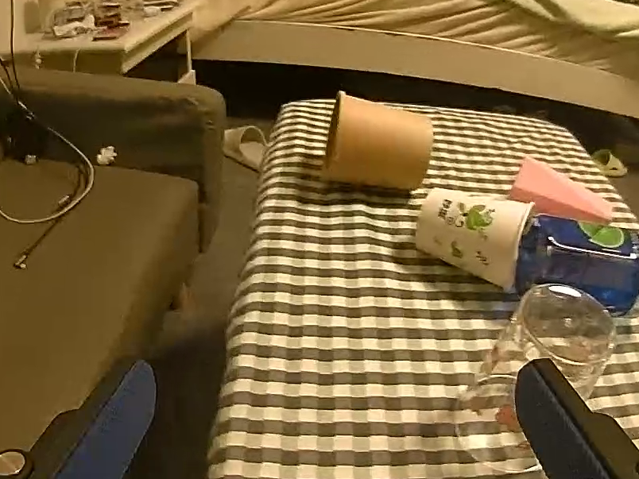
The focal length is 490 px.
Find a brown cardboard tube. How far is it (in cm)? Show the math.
Pixel: (376, 145)
Edge pixels: (329, 134), (430, 151)
Apparent span = sqrt((430 - 329)^2 + (151 - 134)^2) = 102 px
Real span ≈ 9.1 cm
Distance from the camera = focal length * real span / apparent span = 490 * 9.1 / 102 = 43.7 cm
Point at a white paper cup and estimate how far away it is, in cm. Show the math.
Pixel: (473, 231)
Edge pixels: (461, 267), (480, 195)
Apparent span = sqrt((480 - 461)^2 + (267 - 195)^2) = 74 px
Real span ≈ 5.6 cm
Distance from the camera = focal length * real span / apparent span = 490 * 5.6 / 74 = 37.1 cm
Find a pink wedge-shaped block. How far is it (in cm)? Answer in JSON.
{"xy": [540, 184], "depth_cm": 39.2}
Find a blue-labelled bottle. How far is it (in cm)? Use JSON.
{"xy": [614, 263], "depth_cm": 31.1}
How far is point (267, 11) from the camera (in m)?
1.41
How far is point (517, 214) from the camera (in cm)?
33.6
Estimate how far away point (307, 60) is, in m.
1.48
